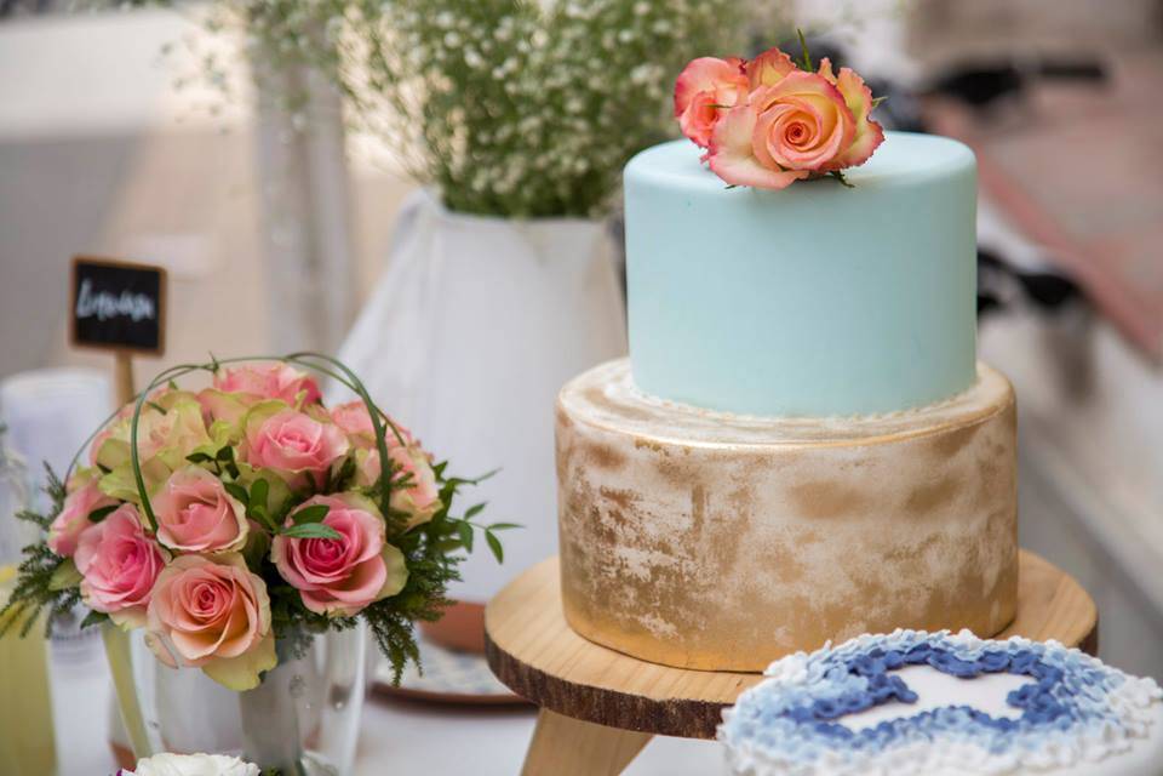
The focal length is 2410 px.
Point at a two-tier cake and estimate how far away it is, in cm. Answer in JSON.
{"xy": [790, 417], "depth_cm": 112.5}
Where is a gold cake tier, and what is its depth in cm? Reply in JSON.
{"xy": [779, 523], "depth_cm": 110.3}
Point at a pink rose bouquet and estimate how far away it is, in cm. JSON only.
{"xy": [777, 119], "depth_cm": 107.5}
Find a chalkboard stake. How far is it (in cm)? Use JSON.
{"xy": [118, 313], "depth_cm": 133.1}
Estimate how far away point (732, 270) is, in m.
1.111
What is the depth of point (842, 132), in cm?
107.1
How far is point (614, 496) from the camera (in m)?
1.139
